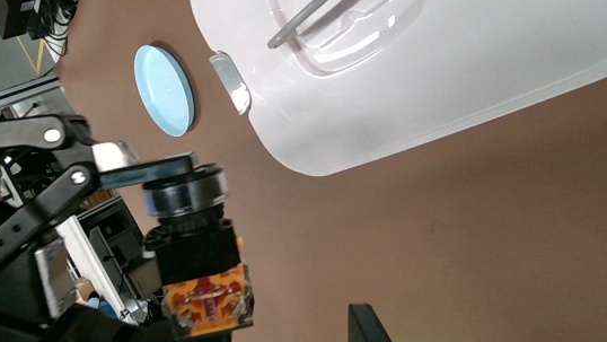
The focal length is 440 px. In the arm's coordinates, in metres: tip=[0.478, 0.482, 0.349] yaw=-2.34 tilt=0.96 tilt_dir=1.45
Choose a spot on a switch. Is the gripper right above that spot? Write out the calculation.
Switch: at (199, 260)
Going straight down, the gripper lands at: (468, 125)
Gap right in the picture: about -0.024 m
Gap up in the picture: about 0.002 m
Picture right, in the arm's axes = (cos(yaw), sin(yaw)) = (cos(-2.34), sin(-2.34)) = (-0.696, -0.718)
Picture up, in the arm's axes = (-sin(yaw), cos(yaw)) = (0.718, -0.696)
Move = gap right * picture right + gap up * picture up = -0.024 * (-0.696, -0.718) + 0.002 * (0.718, -0.696) = (0.018, 0.016) m
New position = tip + move = (0.478, 0.482) + (0.018, 0.016) = (0.496, 0.498) m
Length of the move = sqrt(0.018^2 + 0.016^2) = 0.024 m
Lined up (within 0.02 m)? 0.024 >= 0.02, so no
